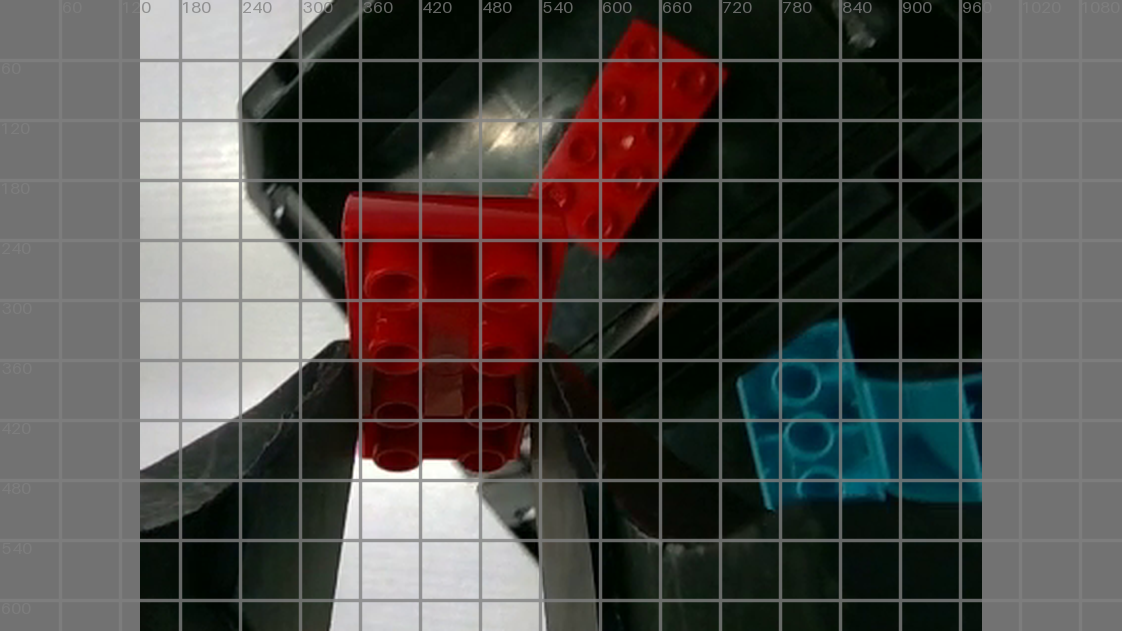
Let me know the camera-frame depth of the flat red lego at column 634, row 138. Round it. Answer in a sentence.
It's roughly 23 cm from the lens.
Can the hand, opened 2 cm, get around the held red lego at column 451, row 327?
Nope.
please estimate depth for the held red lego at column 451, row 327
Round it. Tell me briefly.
About 13 cm from the camera.
